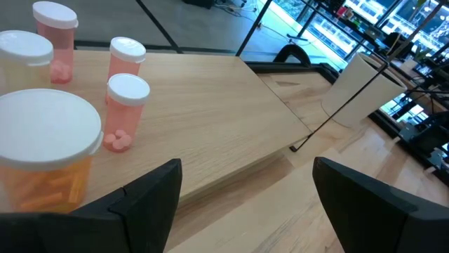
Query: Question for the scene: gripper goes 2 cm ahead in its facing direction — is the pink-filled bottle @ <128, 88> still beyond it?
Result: yes
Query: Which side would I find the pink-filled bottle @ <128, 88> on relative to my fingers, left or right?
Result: Left!
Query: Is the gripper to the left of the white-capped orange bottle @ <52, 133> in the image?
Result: no
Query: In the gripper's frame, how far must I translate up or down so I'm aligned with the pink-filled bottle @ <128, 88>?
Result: 2.9 cm up
